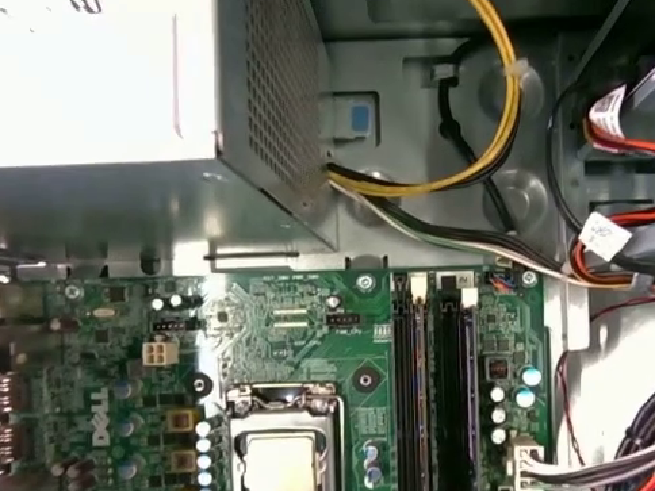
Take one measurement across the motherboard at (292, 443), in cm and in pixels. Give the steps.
Actual span ≈ 24.3 cm
Opposite edges: (5, 465), (550, 424)
Span in pixels = √((550 - 5)² + (465 - 424)²) = 547 px
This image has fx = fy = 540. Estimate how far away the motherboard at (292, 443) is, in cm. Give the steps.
Distance = focal length · actual span / span in pixels = 540 · 24.3 / 547 = 24.0 cm
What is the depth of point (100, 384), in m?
0.244
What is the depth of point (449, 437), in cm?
23.5
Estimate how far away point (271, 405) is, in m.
0.239
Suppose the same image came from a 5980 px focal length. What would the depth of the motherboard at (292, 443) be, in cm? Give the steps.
Distance = focal length · actual span / span in pixels = 5980 · 24.3 / 547 = 265.7 cm
